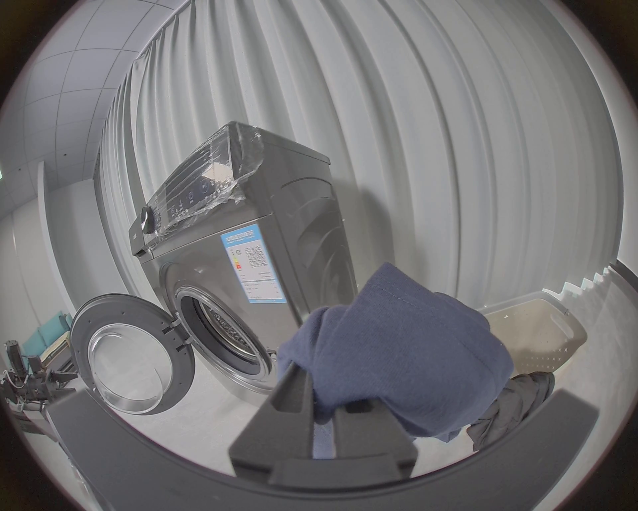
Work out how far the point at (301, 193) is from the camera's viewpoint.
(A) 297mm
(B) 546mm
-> (A)
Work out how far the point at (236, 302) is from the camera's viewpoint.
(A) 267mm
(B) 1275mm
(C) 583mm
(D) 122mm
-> (A)
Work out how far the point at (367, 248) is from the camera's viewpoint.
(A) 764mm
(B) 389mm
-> (A)
